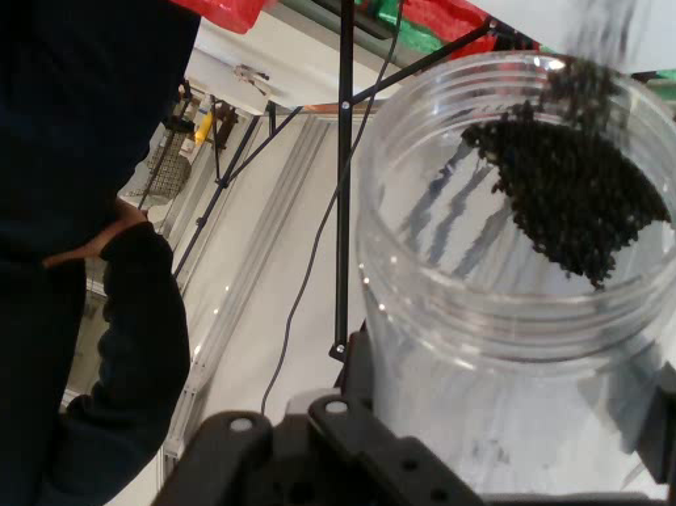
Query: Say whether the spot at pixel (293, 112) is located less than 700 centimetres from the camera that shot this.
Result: Yes
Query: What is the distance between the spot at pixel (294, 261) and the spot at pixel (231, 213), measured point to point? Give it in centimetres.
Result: About 111.6 centimetres apart.
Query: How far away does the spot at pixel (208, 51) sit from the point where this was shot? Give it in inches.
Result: Looks like 86.0 inches.
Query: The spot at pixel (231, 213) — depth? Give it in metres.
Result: It's about 3.581 metres away.
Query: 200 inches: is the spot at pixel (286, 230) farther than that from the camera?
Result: No
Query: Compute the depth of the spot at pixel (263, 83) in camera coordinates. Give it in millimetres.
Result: It's roughly 2155 millimetres from the lens.
